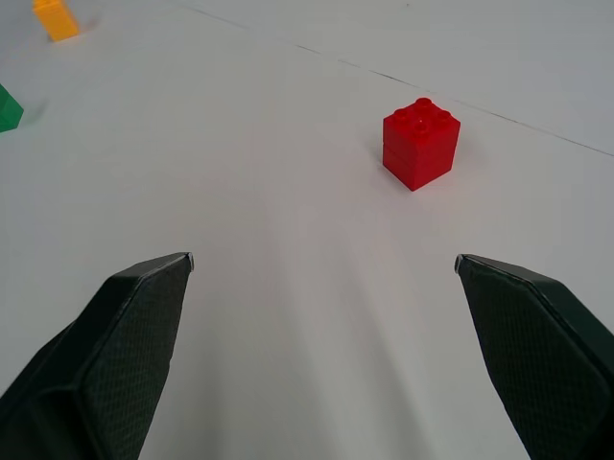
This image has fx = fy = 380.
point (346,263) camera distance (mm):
208
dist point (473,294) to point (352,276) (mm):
110
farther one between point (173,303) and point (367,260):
point (367,260)
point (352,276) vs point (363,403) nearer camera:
point (363,403)
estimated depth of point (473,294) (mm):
92
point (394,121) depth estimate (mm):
212
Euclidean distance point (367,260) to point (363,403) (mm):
74
